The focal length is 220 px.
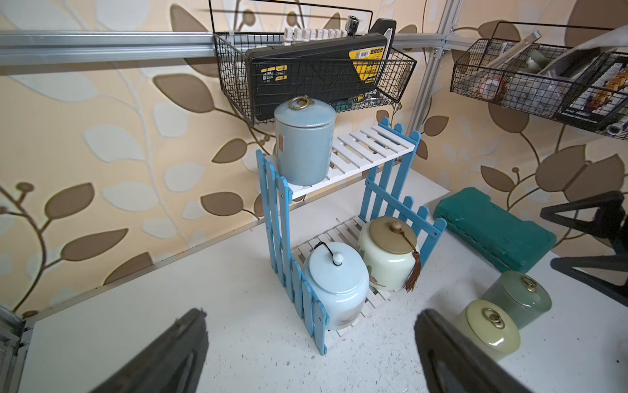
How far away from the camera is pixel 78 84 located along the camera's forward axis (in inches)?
12.62

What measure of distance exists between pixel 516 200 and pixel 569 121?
0.999 feet

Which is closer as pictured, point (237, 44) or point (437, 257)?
point (237, 44)

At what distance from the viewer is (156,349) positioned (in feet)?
0.228

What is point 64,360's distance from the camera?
0.374 meters

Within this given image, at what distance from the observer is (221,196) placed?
0.551 metres

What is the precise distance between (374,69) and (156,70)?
0.373 m

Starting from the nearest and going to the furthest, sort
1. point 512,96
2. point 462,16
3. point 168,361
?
1. point 168,361
2. point 512,96
3. point 462,16

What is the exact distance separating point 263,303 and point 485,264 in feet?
1.837

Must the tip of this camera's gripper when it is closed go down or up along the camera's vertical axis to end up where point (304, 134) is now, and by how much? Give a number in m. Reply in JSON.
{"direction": "up", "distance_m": 0.118}

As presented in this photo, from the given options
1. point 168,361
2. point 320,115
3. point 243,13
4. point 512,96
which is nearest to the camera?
point 168,361

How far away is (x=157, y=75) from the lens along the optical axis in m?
0.366

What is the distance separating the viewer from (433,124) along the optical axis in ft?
2.781

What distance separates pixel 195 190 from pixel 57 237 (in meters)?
0.236

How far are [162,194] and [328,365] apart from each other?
1.496ft

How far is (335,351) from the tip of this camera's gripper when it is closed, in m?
0.379

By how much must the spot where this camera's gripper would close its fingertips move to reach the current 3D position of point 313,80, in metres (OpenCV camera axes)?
(0.000, -0.220, 0.251)

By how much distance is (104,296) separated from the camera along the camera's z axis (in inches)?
17.98

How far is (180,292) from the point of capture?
470mm

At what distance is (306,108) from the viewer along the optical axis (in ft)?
0.865

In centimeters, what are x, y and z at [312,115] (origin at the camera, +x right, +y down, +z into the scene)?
(-0.1, -8.8, 26.0)

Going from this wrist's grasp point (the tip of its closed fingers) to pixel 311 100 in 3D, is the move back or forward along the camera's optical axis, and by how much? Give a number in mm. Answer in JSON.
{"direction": "forward", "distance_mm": 181}

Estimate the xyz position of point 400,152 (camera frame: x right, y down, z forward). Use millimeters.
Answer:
(161, -74, 406)

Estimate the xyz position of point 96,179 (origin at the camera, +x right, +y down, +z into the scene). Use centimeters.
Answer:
(-38.6, -2.6, 38.9)

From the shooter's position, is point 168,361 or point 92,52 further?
point 92,52

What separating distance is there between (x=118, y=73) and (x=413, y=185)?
82.5 centimetres

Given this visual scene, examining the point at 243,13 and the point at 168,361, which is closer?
the point at 168,361
